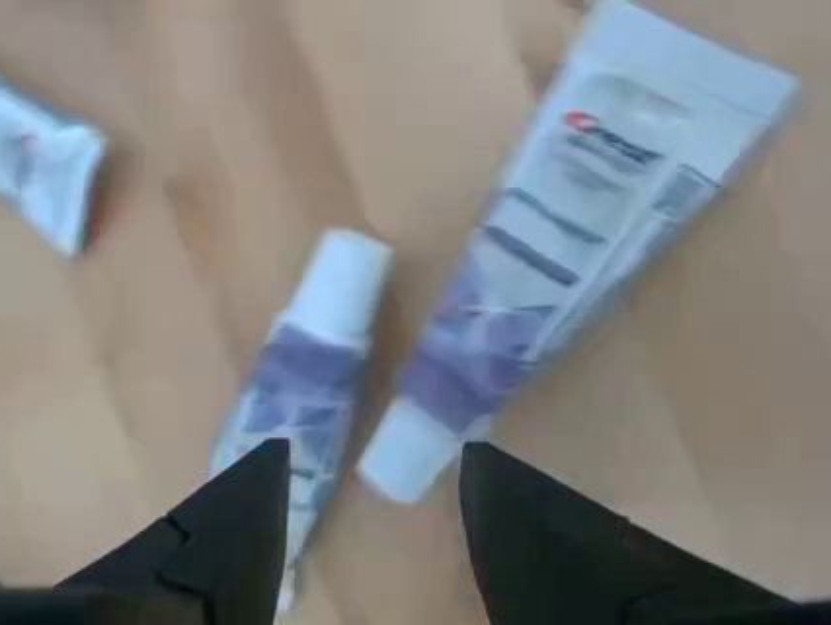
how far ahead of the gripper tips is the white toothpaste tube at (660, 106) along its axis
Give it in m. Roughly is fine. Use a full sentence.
Looking down the gripper's axis, the fingertips are behind the white toothpaste tube at (660, 106) by 0.03 meters.
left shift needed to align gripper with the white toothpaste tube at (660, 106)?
no
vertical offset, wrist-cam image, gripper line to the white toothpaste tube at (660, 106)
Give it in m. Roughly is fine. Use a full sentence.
The up/down move of the end effector in its own frame that lines it up with the white toothpaste tube at (660, 106) is 0.06 meters up.
